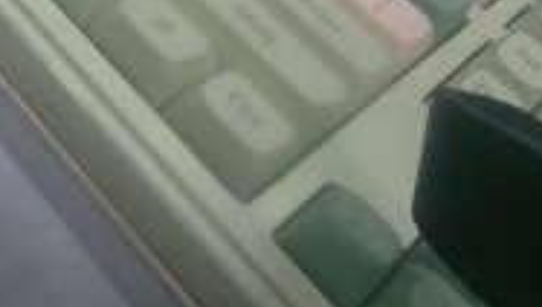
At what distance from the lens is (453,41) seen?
0.170m

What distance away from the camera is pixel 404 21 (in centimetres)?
15.5

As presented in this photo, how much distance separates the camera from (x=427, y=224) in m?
0.106

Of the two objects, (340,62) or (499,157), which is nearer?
(499,157)

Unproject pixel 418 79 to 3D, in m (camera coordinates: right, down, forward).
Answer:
(0.034, -0.018, 0.157)

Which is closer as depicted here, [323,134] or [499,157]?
[499,157]

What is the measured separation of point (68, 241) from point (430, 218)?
0.065 metres

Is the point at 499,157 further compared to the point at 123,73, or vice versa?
the point at 123,73

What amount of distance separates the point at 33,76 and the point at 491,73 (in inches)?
4.28

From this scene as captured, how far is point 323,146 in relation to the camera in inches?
5.24

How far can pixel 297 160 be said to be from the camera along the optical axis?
127 millimetres

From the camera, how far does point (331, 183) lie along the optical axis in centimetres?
12.8

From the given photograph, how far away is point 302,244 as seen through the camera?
115mm

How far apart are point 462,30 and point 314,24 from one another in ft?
0.166

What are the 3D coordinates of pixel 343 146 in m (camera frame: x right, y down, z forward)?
(0.014, -0.002, 0.136)

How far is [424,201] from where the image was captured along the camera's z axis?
0.105 m

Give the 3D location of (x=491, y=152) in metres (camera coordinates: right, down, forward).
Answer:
(0.029, 0.000, 0.092)

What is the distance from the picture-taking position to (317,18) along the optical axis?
143 mm

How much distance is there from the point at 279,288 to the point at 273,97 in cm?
3.8

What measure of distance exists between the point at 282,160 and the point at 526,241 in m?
0.047

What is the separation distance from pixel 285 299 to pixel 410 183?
4.2 cm
